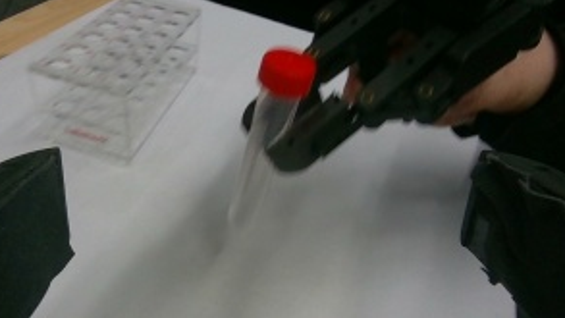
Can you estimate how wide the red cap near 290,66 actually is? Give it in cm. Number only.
2
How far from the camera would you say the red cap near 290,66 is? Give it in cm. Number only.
16
